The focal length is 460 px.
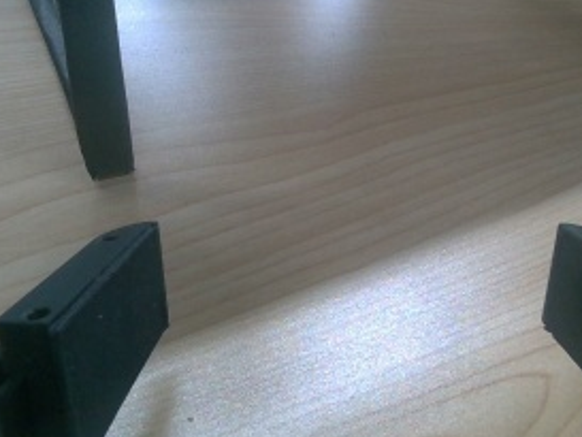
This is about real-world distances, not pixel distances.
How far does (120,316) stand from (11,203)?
0.317 ft

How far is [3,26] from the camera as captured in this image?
0.21m

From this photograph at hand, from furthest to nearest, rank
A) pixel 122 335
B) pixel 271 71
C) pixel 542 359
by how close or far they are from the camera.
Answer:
pixel 271 71
pixel 542 359
pixel 122 335

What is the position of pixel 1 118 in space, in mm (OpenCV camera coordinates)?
(-105, -36, 171)

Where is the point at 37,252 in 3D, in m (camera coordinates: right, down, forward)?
(-0.072, 0.010, 0.135)

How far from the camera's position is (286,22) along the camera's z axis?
0.839 feet

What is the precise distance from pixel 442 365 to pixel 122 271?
3.75 inches

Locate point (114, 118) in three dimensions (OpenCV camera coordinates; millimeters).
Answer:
(-52, -30, 139)

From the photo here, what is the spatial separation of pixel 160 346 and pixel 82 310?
65 millimetres

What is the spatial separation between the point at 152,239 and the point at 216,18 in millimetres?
201

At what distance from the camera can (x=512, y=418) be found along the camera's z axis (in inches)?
4.73

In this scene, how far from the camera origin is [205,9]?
0.827 feet

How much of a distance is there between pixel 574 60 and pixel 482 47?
2.53 inches

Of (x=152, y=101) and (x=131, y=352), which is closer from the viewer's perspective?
(x=131, y=352)

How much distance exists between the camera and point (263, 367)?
0.12m

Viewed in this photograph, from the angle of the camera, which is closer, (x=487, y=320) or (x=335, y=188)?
(x=487, y=320)

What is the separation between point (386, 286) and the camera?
0.14m

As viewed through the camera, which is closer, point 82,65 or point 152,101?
point 82,65

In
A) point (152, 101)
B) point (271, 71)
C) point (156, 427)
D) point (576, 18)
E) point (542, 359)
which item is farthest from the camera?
point (576, 18)

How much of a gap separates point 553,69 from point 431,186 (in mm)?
155

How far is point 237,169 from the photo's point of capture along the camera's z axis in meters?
0.17

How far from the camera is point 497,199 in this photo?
0.591 feet

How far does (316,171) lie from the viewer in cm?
17.6
